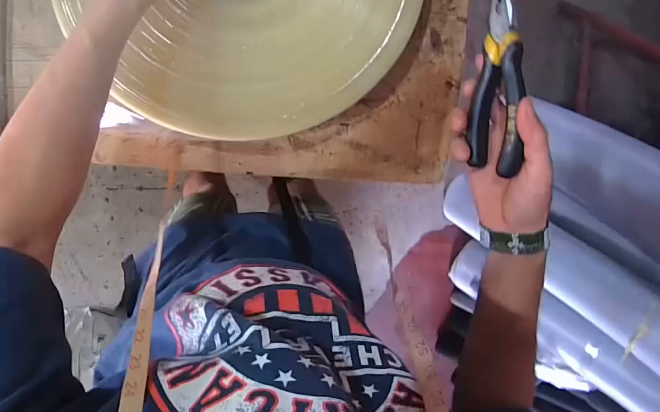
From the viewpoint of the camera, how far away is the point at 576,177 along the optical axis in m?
1.052

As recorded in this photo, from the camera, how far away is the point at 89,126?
0.284 m

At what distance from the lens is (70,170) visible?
27.6cm

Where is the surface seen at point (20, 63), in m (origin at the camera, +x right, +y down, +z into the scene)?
(-0.354, -0.162, 0.359)

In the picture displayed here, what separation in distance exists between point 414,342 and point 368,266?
1.242m

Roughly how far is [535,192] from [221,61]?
0.304 m

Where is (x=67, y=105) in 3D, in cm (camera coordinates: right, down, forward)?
(-19.0, -7.2, 25.2)

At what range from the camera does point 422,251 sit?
1.583 meters

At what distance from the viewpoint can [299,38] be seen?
1.207ft

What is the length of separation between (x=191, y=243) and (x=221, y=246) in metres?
0.046

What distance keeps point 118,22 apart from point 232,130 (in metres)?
0.155

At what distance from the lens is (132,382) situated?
0.730 ft

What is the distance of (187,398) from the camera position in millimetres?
225

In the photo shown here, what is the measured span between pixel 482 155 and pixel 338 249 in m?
0.346

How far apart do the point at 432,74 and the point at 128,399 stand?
1.461ft

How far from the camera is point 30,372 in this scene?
0.592 ft

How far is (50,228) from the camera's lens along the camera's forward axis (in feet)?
0.882

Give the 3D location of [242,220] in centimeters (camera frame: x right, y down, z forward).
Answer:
(-13.9, 2.3, 64.8)
